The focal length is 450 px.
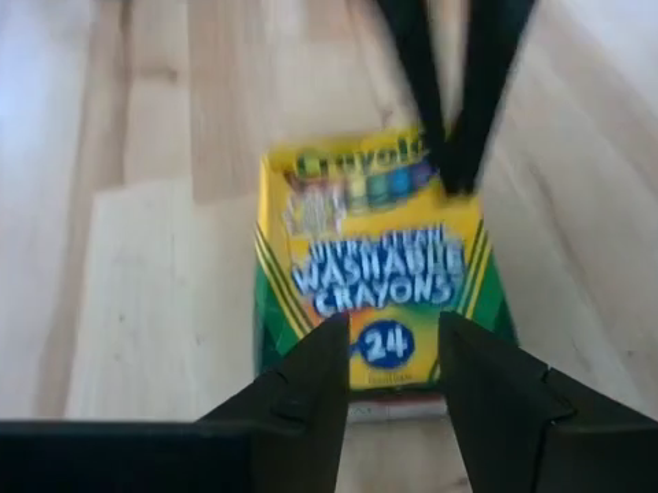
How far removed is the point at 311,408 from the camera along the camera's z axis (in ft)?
0.200

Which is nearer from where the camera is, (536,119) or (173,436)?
(173,436)

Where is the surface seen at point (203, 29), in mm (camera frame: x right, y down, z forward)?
(-73, -127, 264)

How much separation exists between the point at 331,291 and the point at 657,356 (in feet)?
0.348

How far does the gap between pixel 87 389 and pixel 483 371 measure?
0.136 metres

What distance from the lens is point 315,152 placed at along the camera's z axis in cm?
15.5

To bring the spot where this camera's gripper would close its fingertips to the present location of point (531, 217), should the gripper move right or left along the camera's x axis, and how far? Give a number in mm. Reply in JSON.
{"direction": "right", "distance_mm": 62}

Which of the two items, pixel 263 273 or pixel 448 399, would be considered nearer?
pixel 448 399

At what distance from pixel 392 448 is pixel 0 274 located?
16.8 cm

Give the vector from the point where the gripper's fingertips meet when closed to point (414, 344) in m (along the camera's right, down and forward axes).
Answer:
(0.007, 0.007, 0.013)

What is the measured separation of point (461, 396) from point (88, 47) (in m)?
0.287

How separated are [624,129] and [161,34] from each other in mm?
252

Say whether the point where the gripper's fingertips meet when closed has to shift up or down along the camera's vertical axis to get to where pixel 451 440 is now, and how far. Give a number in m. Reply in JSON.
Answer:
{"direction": "down", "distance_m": 0.038}

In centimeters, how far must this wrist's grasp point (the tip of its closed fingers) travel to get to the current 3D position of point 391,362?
1.7

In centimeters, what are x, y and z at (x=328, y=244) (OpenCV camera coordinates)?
(0.0, -0.1, 13.9)

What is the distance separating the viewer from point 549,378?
6.8cm

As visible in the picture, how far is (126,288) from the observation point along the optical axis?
17.4 centimetres

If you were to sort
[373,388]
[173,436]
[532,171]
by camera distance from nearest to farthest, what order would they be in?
[173,436], [373,388], [532,171]

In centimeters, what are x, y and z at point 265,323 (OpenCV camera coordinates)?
(-1.8, 2.2, 13.0)

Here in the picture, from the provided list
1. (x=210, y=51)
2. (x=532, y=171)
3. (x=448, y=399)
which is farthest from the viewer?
(x=210, y=51)

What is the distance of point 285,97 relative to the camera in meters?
0.222

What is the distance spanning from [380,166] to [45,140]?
177mm

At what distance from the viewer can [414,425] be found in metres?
0.133

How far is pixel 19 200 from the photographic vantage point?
0.678ft

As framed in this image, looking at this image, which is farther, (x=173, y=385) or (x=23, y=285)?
(x=23, y=285)

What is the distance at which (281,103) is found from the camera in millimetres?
221

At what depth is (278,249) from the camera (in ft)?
0.460
